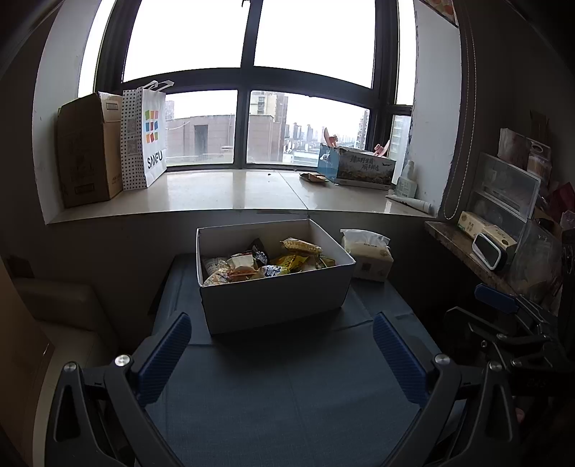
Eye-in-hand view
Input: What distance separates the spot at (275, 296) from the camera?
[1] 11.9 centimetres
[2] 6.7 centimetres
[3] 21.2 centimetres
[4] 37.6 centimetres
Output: 4
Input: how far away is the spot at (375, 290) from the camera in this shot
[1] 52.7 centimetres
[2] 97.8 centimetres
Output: 1
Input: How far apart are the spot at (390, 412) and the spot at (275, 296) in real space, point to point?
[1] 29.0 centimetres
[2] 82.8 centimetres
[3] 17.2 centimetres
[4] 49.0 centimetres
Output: 1
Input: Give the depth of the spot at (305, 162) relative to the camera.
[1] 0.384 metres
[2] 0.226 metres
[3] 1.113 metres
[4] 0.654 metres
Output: 3
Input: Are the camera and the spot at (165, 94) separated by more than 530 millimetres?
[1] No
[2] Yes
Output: 2
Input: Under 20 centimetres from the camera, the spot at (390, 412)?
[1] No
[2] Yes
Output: 1
